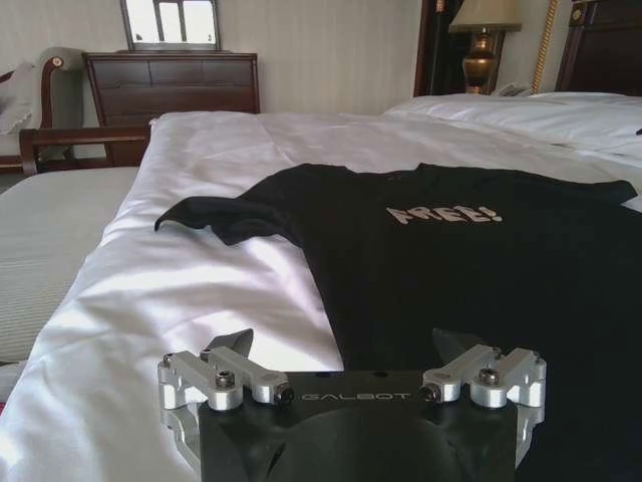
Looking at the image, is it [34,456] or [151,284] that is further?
[151,284]

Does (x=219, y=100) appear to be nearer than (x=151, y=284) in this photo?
No

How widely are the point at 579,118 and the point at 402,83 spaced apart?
2.935m

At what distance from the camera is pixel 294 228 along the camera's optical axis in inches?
18.48

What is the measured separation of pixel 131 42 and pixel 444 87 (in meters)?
2.694

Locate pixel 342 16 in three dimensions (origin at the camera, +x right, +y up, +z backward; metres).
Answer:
(0.169, 1.982, -3.378)

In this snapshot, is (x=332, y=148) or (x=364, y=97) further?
(x=364, y=97)

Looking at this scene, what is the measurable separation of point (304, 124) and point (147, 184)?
70.3cm

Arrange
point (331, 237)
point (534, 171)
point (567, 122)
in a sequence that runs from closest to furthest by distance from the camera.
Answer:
point (331, 237)
point (534, 171)
point (567, 122)

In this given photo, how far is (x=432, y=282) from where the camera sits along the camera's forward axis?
0.386 meters

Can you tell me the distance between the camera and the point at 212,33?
10.245 ft

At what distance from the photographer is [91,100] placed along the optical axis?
9.848 feet

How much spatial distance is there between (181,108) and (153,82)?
0.240 m

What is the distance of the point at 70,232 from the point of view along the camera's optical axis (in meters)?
0.927

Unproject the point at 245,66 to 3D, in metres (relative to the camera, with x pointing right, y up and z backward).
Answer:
(-0.572, 1.327, -2.896)

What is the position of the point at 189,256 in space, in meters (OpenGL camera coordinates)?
(-0.144, -0.010, -0.426)

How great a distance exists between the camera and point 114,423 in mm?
248

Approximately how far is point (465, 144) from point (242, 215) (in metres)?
0.703

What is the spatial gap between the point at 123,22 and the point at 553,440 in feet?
11.906

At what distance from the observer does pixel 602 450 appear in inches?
9.28

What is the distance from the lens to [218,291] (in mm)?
370

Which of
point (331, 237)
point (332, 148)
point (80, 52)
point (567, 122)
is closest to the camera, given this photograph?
point (331, 237)

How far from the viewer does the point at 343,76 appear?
3581 mm
